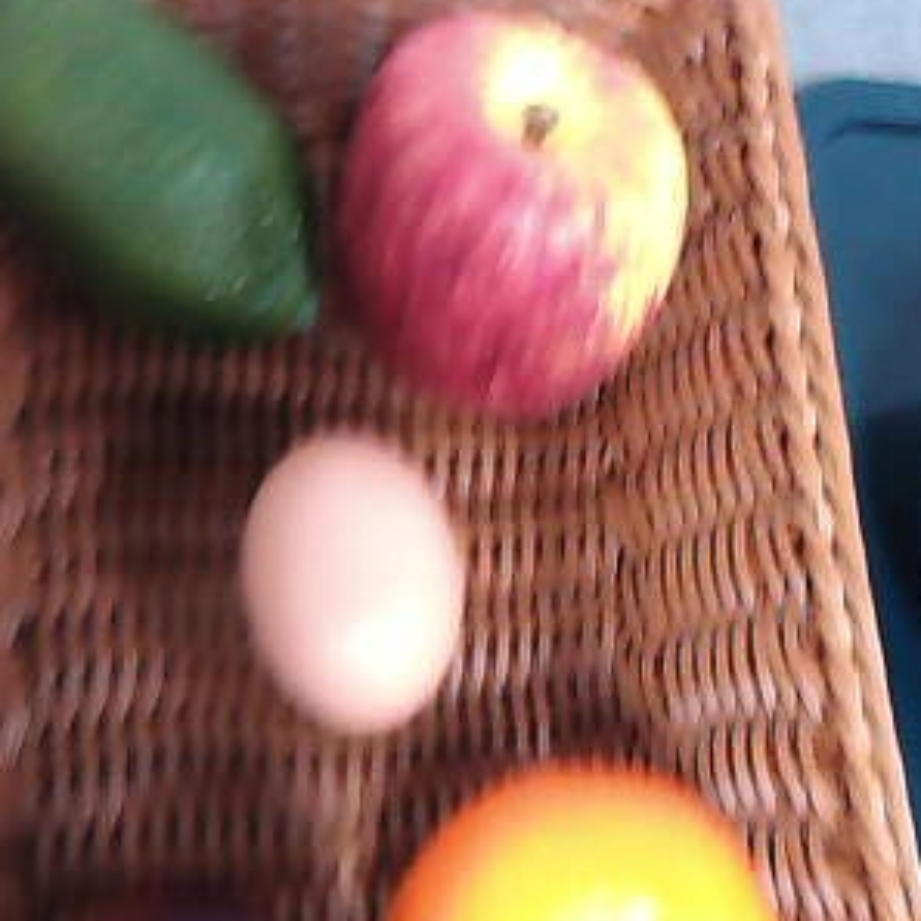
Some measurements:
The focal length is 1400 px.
- Jaw opening for the red apple (millimeters)?
- 67 mm
- Between the avocado seen at (122,141) and the egg seen at (348,581), what's the distance (millimeters)?
- 89 mm
